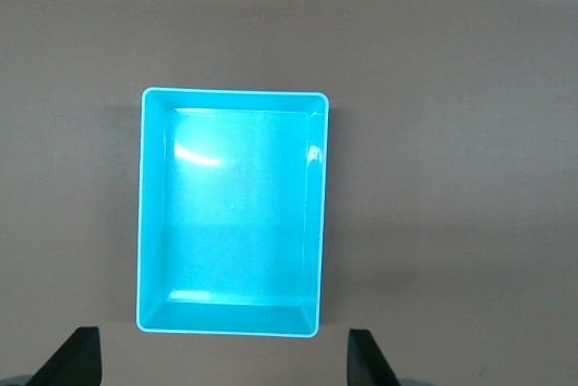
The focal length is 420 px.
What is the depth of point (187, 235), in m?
0.65
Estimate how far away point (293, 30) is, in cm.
63.6
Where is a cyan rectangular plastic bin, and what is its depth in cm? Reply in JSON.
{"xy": [231, 192], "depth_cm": 64.6}
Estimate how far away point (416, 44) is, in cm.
63.7
